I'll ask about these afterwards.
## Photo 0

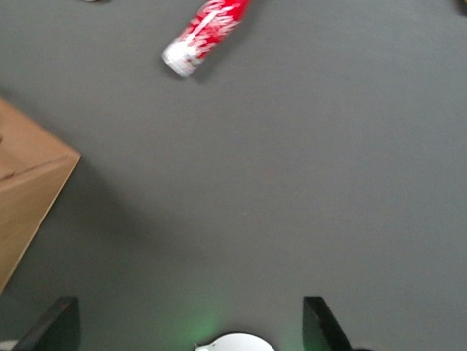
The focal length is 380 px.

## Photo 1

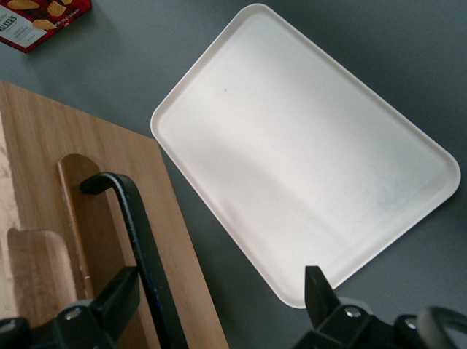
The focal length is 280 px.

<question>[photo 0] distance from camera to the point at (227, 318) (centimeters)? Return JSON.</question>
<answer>{"estimate_cm": 73.4}</answer>
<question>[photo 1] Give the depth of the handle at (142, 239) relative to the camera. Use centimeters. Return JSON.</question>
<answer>{"estimate_cm": 15.3}</answer>
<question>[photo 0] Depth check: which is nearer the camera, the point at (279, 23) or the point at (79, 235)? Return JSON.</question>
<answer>{"estimate": "point at (279, 23)"}</answer>
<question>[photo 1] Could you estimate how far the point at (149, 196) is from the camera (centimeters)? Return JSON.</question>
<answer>{"estimate_cm": 27.3}</answer>
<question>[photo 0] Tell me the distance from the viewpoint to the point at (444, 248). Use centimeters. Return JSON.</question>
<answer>{"estimate_cm": 67.0}</answer>
